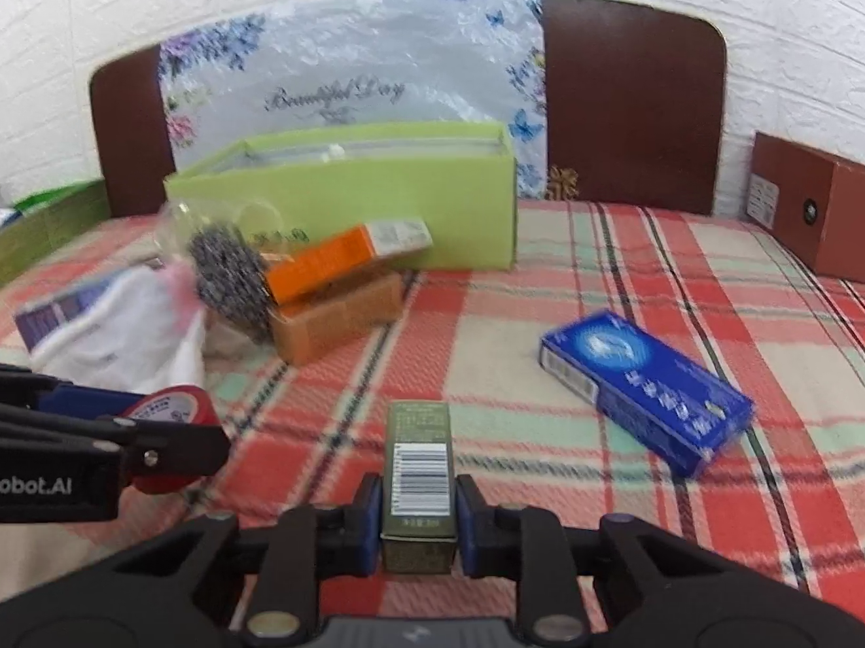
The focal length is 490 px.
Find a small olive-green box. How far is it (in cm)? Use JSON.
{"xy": [419, 520], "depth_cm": 11.8}
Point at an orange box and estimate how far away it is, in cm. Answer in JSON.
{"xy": [361, 245], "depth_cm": 23.5}
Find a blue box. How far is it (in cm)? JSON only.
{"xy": [677, 407], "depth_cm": 19.4}
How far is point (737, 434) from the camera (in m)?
0.189
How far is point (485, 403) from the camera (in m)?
0.232
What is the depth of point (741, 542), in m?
0.150
